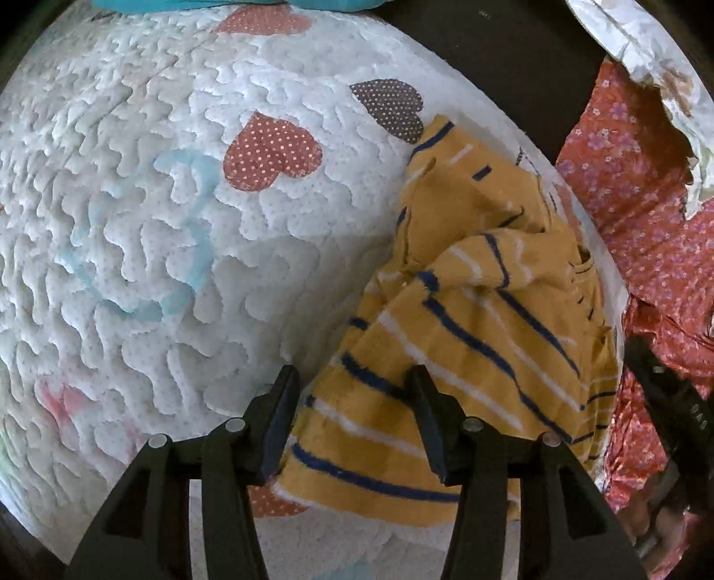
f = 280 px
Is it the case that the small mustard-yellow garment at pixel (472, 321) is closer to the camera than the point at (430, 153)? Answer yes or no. Yes
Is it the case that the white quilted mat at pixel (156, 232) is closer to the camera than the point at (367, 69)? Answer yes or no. Yes
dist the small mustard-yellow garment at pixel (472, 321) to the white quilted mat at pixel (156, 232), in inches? 6.8
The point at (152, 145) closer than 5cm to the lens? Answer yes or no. No
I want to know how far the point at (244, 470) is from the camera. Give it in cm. 6.0
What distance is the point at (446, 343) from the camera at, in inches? 5.1
